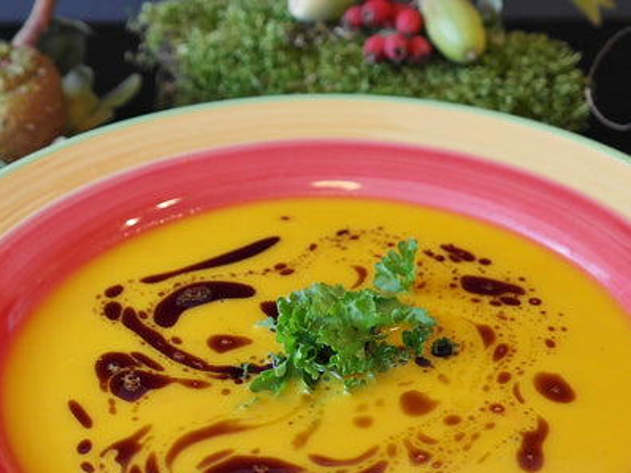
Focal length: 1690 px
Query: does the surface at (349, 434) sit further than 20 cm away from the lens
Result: Yes.
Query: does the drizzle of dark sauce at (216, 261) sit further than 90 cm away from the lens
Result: No.
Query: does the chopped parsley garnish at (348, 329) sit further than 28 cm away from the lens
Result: Yes.
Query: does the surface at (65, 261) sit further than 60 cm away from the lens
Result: No.
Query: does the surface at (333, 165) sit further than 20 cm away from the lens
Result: Yes.
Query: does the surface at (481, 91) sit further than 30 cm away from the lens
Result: Yes.
